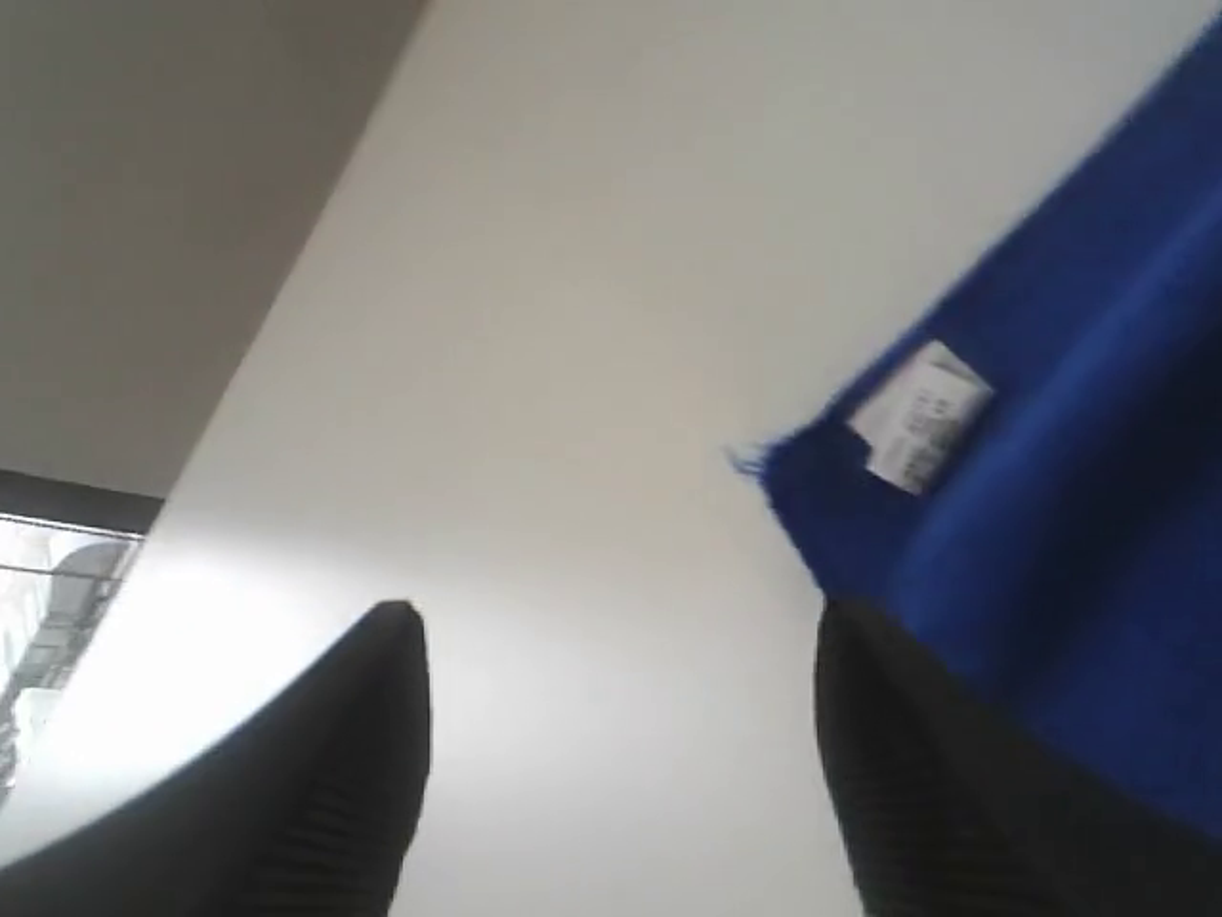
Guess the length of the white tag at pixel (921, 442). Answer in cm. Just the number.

3.0

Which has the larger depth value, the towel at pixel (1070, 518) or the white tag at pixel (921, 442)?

white tag

